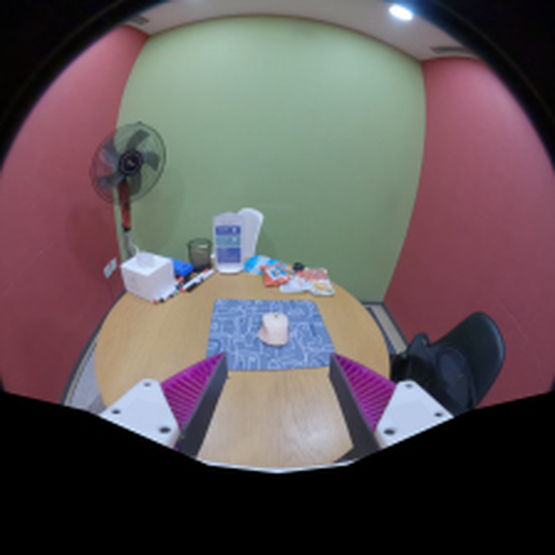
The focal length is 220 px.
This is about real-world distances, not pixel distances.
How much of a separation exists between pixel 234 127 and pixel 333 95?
2.356 feet

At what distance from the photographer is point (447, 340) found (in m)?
0.701

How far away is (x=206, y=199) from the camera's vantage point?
1.367 m

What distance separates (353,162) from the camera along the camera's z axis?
130.0 centimetres

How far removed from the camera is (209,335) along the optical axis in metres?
0.491

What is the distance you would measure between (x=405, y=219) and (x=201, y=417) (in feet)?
6.182

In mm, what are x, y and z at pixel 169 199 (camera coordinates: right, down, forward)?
(-767, -548, 1332)

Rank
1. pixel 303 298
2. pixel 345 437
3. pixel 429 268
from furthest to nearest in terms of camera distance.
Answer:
1. pixel 429 268
2. pixel 303 298
3. pixel 345 437

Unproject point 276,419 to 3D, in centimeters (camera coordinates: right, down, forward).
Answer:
(-0.3, 25.9, 33.0)

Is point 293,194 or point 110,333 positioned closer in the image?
point 110,333

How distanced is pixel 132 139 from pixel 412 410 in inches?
50.29

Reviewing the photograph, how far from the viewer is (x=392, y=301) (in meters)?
1.761

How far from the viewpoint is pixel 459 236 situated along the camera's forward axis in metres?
1.006

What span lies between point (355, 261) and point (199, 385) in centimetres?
174.1

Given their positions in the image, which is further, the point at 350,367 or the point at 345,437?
the point at 345,437

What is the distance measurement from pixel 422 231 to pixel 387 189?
42.6 cm

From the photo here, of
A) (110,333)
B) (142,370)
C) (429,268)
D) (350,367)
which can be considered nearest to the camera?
(350,367)

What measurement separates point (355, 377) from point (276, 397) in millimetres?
315

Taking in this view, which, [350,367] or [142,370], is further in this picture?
[142,370]

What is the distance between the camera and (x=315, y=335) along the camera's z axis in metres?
0.534

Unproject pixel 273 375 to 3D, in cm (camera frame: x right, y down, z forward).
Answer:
(-0.9, 20.6, 42.2)

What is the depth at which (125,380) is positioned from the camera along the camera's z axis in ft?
1.078

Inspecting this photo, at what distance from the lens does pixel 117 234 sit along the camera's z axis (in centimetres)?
139.6
